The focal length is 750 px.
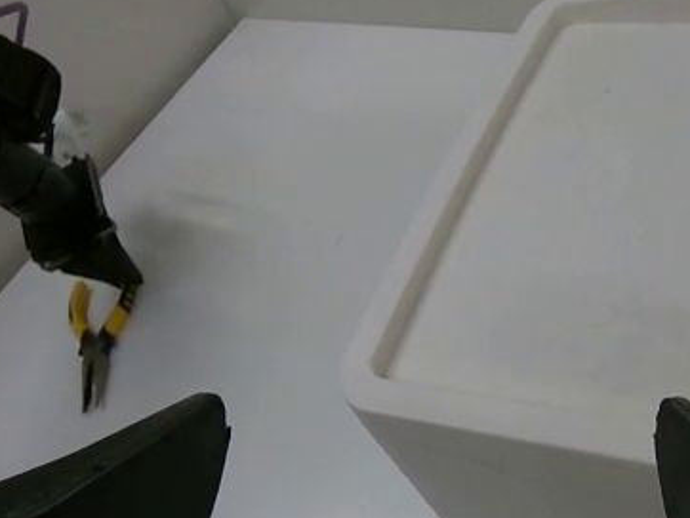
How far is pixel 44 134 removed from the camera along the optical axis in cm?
66.9

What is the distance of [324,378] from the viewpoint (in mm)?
623

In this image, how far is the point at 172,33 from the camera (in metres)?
1.005

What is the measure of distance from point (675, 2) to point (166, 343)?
1.732 feet

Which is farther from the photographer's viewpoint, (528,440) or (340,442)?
(340,442)

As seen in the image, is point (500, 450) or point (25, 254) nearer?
point (500, 450)

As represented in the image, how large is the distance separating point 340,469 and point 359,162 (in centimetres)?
33.7

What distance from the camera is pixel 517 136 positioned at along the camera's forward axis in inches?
14.20

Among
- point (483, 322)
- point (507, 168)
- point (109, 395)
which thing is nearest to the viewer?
point (483, 322)

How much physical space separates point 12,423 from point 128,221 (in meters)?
0.244

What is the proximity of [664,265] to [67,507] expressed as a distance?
0.246 metres

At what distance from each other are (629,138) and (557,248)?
0.227ft

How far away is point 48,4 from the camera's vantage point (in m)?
0.882

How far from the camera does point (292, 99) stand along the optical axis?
897 millimetres

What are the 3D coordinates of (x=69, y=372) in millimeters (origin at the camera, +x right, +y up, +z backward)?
(-257, -109, -749)

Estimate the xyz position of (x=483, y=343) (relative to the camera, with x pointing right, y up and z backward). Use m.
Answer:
(0.055, -0.034, -0.293)

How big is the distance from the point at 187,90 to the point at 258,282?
0.378 metres

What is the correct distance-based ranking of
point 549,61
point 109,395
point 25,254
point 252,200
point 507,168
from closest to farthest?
point 507,168 < point 549,61 < point 109,395 < point 252,200 < point 25,254

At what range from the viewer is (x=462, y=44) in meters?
0.844

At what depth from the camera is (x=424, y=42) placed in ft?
2.867

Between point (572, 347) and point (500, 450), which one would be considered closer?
point (500, 450)

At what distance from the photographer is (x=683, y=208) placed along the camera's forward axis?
296 millimetres

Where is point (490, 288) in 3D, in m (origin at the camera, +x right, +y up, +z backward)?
(0.061, -0.012, -0.309)
